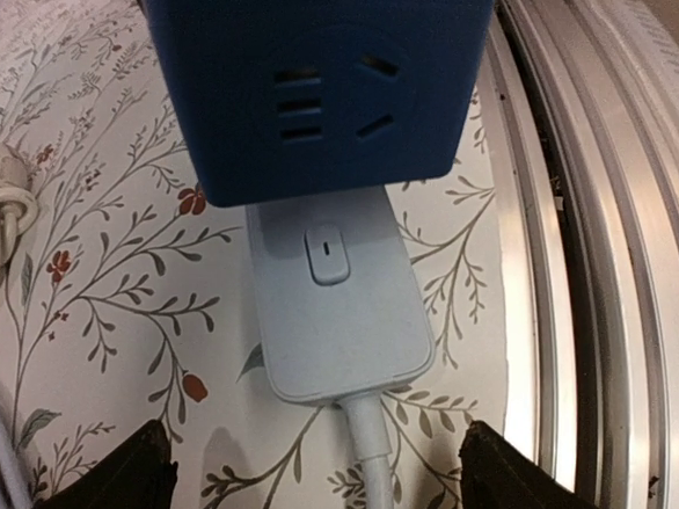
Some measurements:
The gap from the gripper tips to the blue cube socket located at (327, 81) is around 85 mm.
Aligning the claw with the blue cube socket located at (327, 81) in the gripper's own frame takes 2 mm right and 85 mm up.
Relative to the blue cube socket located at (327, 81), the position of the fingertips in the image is lower.
